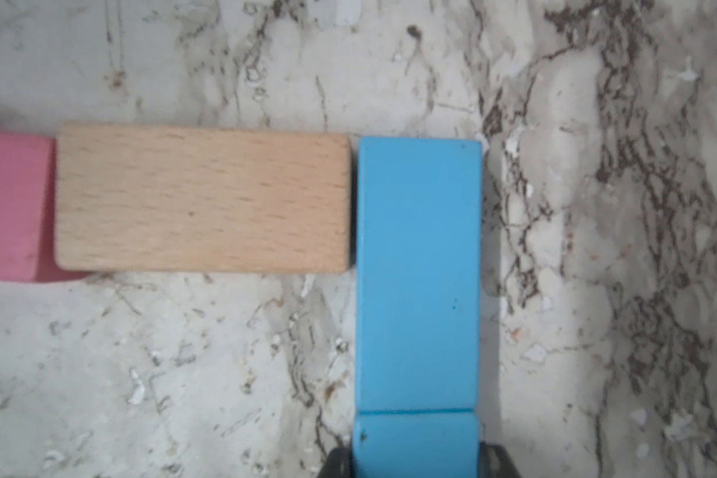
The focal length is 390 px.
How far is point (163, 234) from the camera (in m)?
0.083
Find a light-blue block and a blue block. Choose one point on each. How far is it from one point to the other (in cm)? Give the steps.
Light-blue block: at (414, 450), depth ~ 8.7 cm
Blue block: at (418, 176), depth ~ 8.8 cm
Gap across the image ~ 5.7 cm
Depth gap = 8.8 - 8.7 = 0.1 cm
Distance = sqrt(gap across the image**2 + depth gap**2) = sqrt(5.7**2 + 0.1**2) = 5.7 cm
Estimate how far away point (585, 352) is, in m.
0.107
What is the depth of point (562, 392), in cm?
10.6
